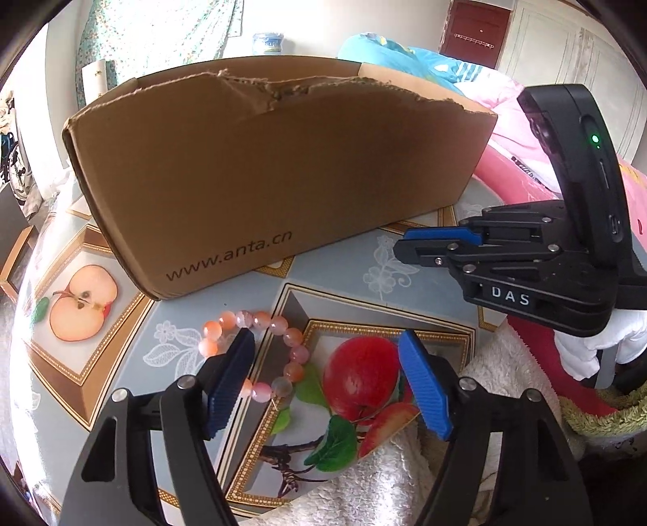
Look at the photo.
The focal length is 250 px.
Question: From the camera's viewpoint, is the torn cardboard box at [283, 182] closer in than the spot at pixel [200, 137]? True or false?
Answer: False.

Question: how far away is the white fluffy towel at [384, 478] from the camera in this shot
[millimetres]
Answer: About 88mm.

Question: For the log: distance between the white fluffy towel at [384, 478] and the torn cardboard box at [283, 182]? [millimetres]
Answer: About 153mm.

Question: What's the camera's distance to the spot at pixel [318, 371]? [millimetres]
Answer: About 118mm.

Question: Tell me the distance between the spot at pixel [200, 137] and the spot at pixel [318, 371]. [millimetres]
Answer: About 117mm.

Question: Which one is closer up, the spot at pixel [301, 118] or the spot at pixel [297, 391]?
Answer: The spot at pixel [301, 118].

